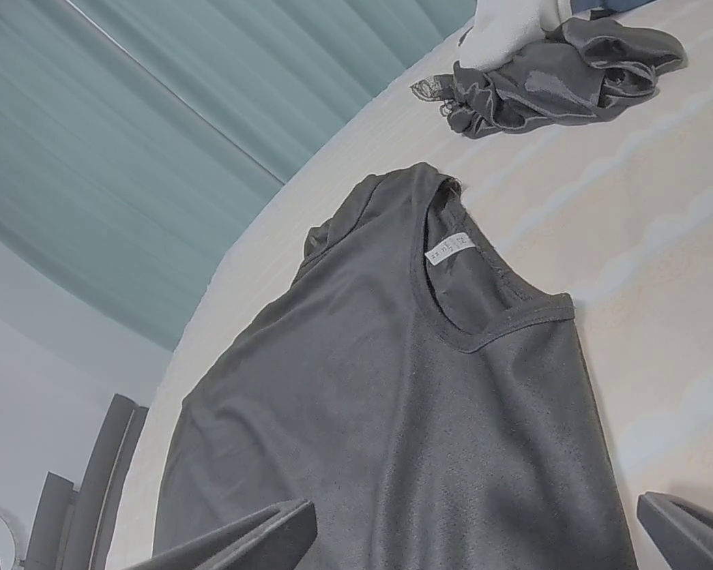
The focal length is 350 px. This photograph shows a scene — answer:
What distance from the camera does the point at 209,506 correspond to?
1.075 feet

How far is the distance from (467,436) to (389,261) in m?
0.181

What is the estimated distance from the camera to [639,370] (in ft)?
0.335

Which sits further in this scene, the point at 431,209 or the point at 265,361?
the point at 265,361

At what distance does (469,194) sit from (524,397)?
0.198m

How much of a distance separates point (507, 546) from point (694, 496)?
2.66 inches

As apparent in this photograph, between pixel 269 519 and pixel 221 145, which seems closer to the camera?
pixel 269 519

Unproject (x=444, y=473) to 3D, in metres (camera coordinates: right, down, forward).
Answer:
(0.036, 0.084, 0.141)

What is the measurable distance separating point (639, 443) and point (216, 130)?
188.3 cm

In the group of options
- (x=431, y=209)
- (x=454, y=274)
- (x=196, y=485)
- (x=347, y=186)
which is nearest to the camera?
(x=454, y=274)

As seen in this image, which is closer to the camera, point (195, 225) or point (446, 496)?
point (446, 496)

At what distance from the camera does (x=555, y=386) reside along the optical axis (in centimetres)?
12.0

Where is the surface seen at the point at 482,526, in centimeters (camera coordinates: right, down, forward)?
(4.3, 9.2, 11.1)

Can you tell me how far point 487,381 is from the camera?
0.154m

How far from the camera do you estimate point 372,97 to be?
1.479 m

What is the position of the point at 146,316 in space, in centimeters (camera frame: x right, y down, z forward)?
(-149.1, 18.2, 244.9)

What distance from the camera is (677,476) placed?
71 millimetres

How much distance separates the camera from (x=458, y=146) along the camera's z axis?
36.7 centimetres

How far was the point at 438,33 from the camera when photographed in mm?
1286

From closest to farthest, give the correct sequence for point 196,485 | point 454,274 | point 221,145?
point 454,274
point 196,485
point 221,145

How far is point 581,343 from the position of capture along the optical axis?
0.130 meters

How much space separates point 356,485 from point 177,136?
189.1 centimetres

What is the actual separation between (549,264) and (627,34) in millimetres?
213
